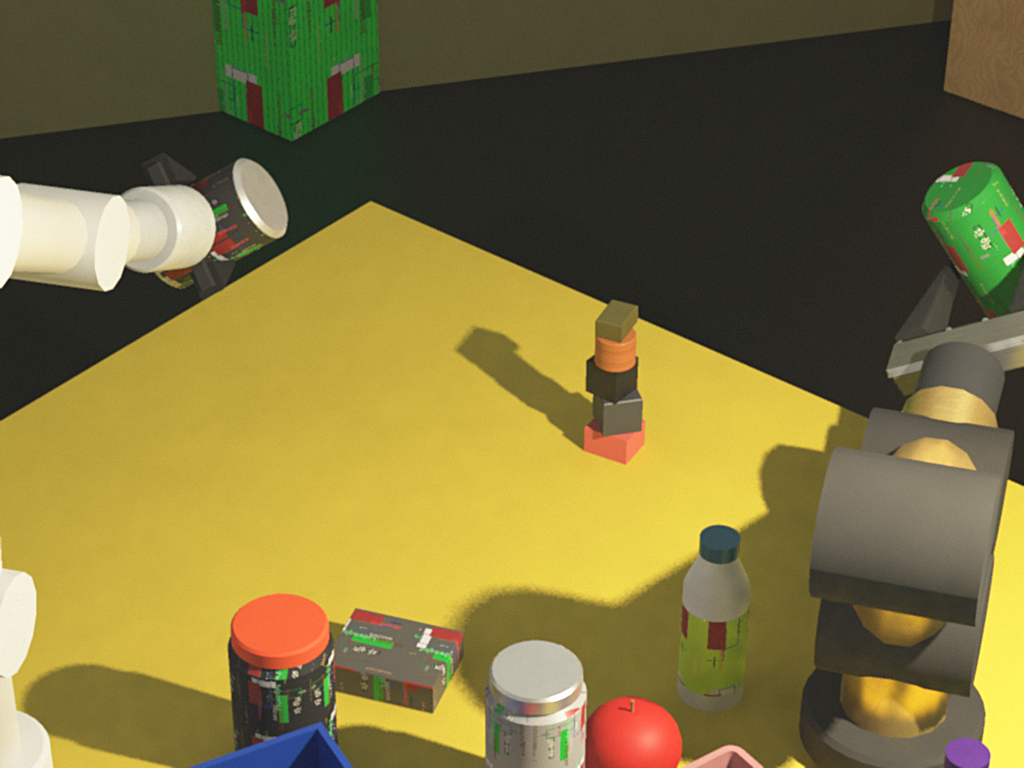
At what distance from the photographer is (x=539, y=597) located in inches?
80.84

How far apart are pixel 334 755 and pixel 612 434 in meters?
0.51

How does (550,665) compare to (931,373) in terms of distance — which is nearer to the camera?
(550,665)

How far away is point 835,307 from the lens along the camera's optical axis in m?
3.87

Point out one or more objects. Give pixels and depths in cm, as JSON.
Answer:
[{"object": "box", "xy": [396, 659], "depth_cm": 195.2}, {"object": "jar", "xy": [535, 708], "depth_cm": 175.8}]

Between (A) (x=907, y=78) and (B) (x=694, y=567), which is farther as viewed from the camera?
(A) (x=907, y=78)

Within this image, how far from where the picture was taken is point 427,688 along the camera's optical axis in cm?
192.7

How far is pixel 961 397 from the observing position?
81.21 inches

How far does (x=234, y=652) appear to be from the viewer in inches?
71.99

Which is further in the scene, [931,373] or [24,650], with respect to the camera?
[931,373]

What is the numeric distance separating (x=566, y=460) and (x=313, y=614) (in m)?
0.42

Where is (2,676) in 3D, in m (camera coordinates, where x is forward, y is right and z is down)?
(1.771, -0.348, 0.200)

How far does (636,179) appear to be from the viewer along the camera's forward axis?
4180mm

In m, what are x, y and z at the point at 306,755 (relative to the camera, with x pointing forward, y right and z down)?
(1.803, -0.143, 0.258)

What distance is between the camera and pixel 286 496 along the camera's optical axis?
215.9 cm

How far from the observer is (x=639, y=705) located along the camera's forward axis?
6.070 ft

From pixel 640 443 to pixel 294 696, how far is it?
1.644ft

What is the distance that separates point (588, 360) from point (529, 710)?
18.72 inches
